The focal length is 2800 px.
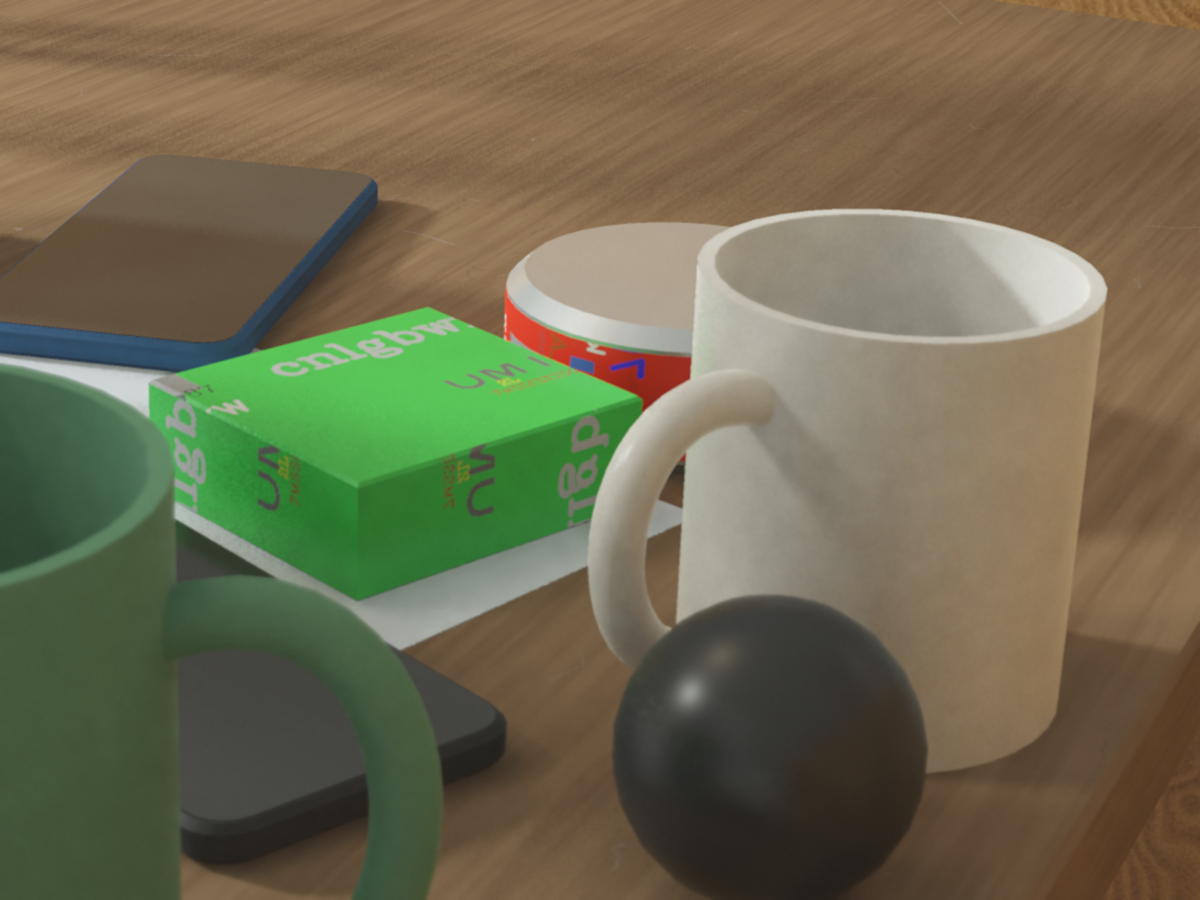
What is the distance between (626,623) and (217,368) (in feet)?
0.529

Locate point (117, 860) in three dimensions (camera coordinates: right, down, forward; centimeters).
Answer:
(-6.3, 5.4, 36.6)

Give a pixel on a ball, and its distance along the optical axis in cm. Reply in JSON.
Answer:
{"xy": [769, 751], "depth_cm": 43.8}

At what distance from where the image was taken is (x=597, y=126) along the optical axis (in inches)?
35.30

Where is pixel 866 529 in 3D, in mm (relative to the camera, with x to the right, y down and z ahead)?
(47, 14, 494)

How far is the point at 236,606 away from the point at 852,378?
0.500 ft

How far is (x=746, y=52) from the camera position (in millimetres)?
992

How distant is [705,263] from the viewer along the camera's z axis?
51.4cm

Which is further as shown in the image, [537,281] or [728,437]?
[537,281]

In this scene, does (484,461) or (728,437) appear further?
(484,461)

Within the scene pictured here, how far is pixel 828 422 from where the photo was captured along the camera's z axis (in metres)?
0.489

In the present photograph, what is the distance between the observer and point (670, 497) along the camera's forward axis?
2.049 feet

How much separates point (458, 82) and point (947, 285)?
1.366 feet

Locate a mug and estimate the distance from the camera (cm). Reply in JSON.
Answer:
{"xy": [878, 454], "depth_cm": 48.8}

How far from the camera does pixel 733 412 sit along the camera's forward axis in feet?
1.596

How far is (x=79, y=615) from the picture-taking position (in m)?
0.346

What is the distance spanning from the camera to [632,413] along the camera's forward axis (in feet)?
1.993

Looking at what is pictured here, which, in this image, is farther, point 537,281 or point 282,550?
point 537,281
